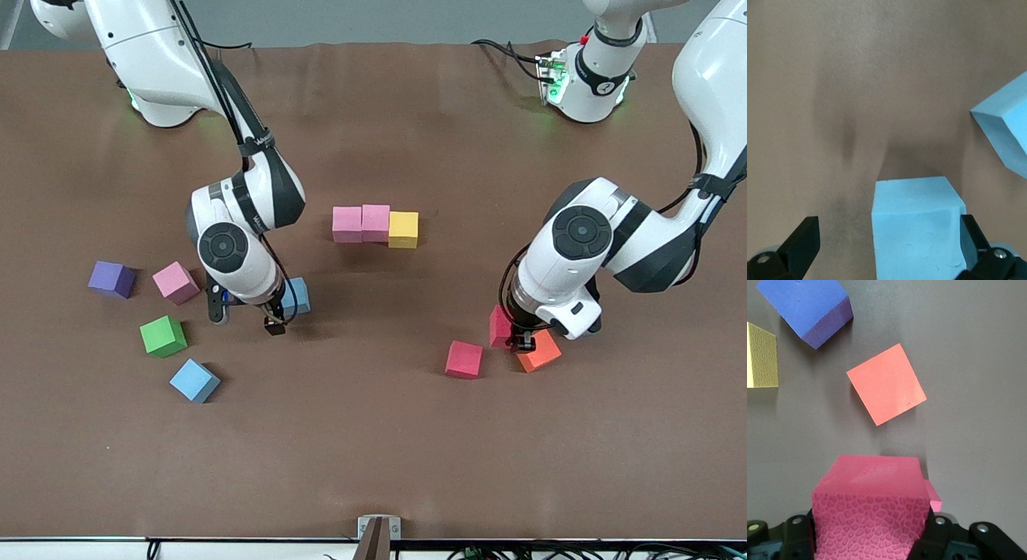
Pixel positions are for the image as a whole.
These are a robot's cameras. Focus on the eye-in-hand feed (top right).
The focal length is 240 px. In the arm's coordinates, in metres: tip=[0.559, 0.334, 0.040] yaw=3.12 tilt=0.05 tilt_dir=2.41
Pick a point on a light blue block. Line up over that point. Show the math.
Light blue block: at (916, 227)
Where the gripper would land: (889, 219)
Gap right in the picture ≈ 0.017 m
Gap up in the picture ≈ 0.003 m
Picture right, in the arm's axes = (cos(yaw), sin(yaw)) = (cos(3.12), sin(3.12)) = (-1.000, 0.022)
Picture up, in the arm's axes = (-sin(yaw), cos(yaw)) = (-0.022, -1.000)
Move = gap right * picture right + gap up * picture up = 0.017 * (-1.000, 0.022) + 0.003 * (-0.022, -1.000) = (-0.017, -0.003) m
New position = tip + move = (0.559, 0.334) + (-0.017, -0.003) = (0.542, 0.331) m
Distance to move = sqrt((-0.017)^2 + (-0.003)^2) = 0.017 m
Already lined up (within 0.02 m)? 0.017 < 0.02, so yes
